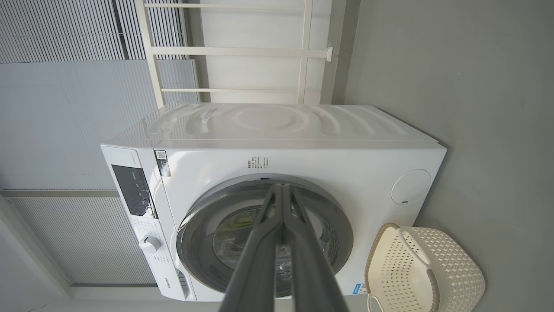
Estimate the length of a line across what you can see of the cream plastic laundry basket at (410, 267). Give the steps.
Actual span ≈ 27.8 cm
Edge pixels: (366, 267), (478, 267)
Span in pixels = 478 − 366 = 112 px
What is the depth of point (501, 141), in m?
0.39
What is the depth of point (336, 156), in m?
0.47
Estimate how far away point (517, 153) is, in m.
0.36
